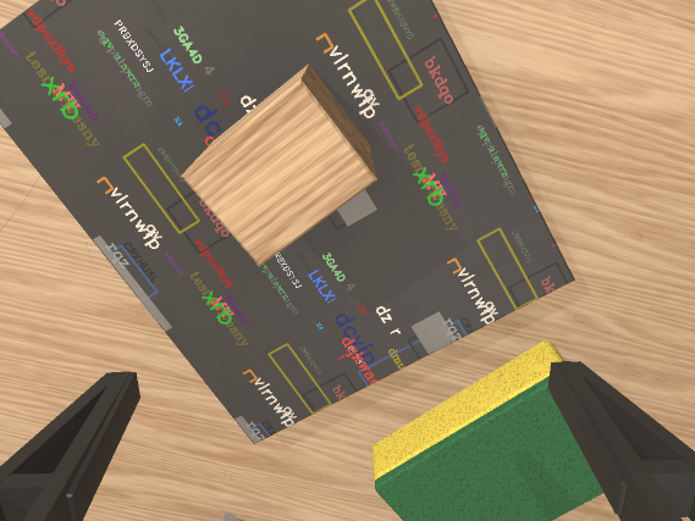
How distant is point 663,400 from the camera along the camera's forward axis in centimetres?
34.0

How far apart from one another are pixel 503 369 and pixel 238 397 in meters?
0.132

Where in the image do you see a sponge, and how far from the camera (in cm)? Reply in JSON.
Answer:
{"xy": [485, 464], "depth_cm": 31.1}

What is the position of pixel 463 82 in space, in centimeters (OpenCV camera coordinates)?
(4.6, -7.0, 25.7)

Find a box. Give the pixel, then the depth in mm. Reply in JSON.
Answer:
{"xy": [196, 70], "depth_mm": 254}

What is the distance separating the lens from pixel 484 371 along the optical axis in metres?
0.332

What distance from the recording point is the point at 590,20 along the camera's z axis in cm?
27.2

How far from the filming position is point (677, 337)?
326 millimetres

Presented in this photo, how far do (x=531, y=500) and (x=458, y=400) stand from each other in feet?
0.195

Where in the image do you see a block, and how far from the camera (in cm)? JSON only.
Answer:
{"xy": [283, 167], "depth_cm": 20.7}

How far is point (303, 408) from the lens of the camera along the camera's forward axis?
0.312 m

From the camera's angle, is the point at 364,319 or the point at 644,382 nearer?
the point at 364,319

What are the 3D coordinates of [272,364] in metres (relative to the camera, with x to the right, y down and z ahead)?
(-0.035, 0.049, 0.303)

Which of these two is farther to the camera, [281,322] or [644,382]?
[644,382]

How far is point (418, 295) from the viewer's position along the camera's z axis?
29.1 centimetres

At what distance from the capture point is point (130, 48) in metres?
0.251

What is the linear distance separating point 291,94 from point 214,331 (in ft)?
0.445

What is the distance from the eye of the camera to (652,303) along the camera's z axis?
1.047 ft

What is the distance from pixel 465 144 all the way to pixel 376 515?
0.719 ft
